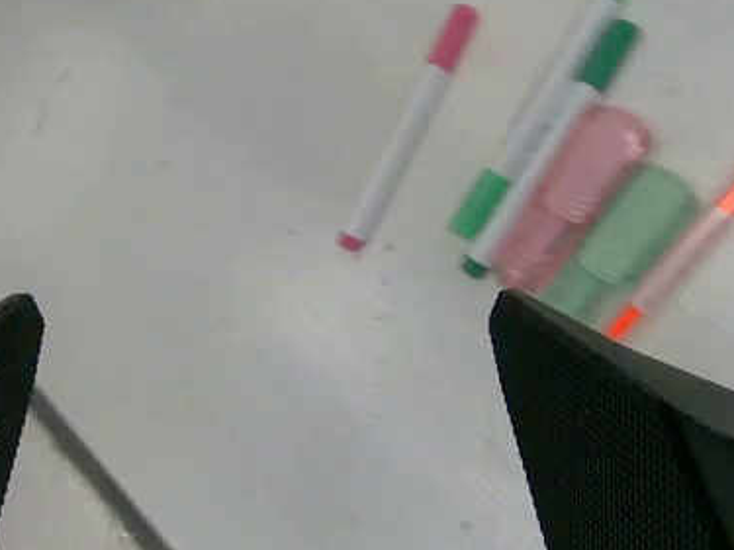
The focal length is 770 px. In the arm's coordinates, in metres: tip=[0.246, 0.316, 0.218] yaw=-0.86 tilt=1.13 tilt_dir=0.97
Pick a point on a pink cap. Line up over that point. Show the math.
Pink cap: at (462, 20)
Spot straight below the gripper: (496, 326)
Gap right in the image ≈ -0.006 m
Gap up in the image ≈ 0.136 m
Image right, in the arm's axes = (cos(yaw), sin(yaw)) = (cos(-0.86), sin(-0.86)) = (0.652, -0.758)
Image up, in the arm's axes = (-sin(yaw), cos(yaw)) = (0.758, 0.652)
Move = gap right × image right + gap up × image up = -0.006 × (0.652, -0.758) + 0.136 × (0.758, 0.652) = (0.099, 0.093) m
Target = tip + move = (0.246, 0.316) + (0.099, 0.093) = (0.345, 0.409) m
Distance to move = √(0.099² + 0.093²) = 0.136 m
Lined up already (within 0.02 m)? 0.136 ≥ 0.02, so no
